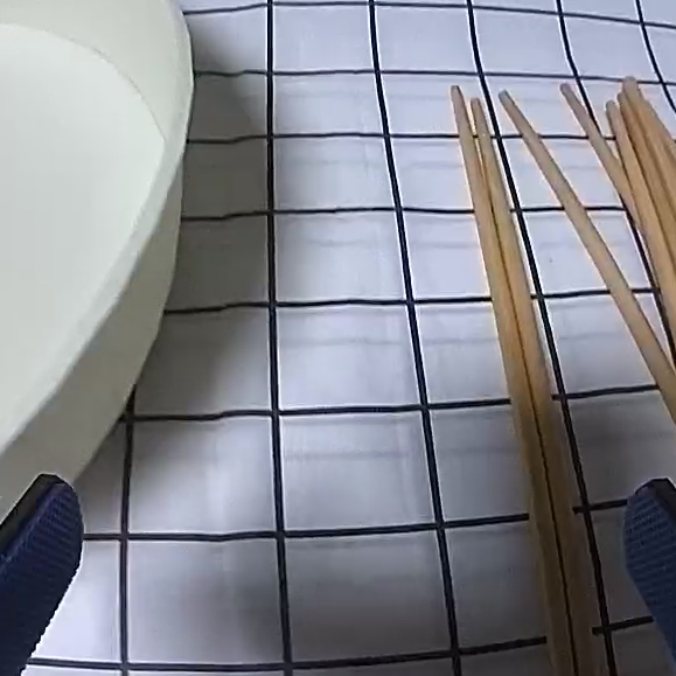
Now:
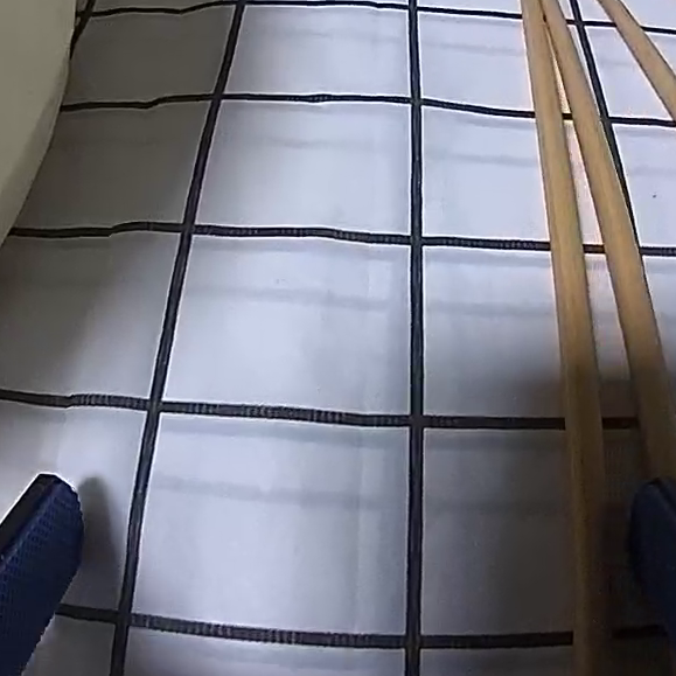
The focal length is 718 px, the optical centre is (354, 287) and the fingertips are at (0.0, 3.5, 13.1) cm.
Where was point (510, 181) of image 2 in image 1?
[462, 260]
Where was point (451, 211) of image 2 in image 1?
[426, 282]
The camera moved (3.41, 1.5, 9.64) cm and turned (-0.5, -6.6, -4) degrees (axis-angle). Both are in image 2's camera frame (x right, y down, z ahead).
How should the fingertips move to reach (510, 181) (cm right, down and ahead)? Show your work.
Match in image 1: (462, 260)
Lens distortion: small
With the camera's turn undone = (462, 260) rotated by (0.5, 6.6, 4) degrees = (550, 264)
Parallax in y = 264 - 181 = 83 px
Pixels from centre = 264 - 287 = -23 px
Depth = (focal length × move down - pixels from centre × move ahead) / parallax = (718 × 1.5 - (-23) × 9.64) / 83 = (1077 - (-221.72)) / 83 = 1298.72 / 83 = 15.6 cm
Right of the camera = (x - centre x) × depth / focal length = (510 - 354) × 15.6 / 718 = 3.4 cm
Down from the camera = (y - centre y) × depth / focal length = (181 - 287) × 15.6 / 718 = -2.3 cm
Offset = (right, down, depth) - fingertips = (3.4, -2.3, 15.6) - (0.0, 3.5, 13.1) = (3.4, -5.8, 2.5) cm
Would the fingertips close on that exact spot? no
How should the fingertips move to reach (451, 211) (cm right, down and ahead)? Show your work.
Match in image 1: (426, 282)
Lens distortion: small
With the camera's turn undone = (426, 282) rotated by (0.5, 6.6, 4) degrees = (511, 284)
Parallax in y = 284 - 211 = 73 px
Pixels from centre = 284 - 287 = -3 px
Depth = (focal length × move down - pixels from centre × move ahead) / parallax = (718 × 1.5 - (-3) × 9.64) / 73 = (1077 - (-28.92)) / 73 = 1105.92 / 73 = 15.1 cm
Right of the camera = (x - centre x) × depth / focal length = (451 - 354) × 15.1 / 718 = 2.0 cm
Down from the camera = (y - centre y) × depth / focal length = (211 - 287) × 15.1 / 718 = -1.6 cm
Offset = (right, down, depth) - fingertips = (2.0, -1.6, 15.1) - (0.0, 3.5, 13.1) = (2.0, -5.1, 2.0) cm
Would the fingertips close on that exact spot? no
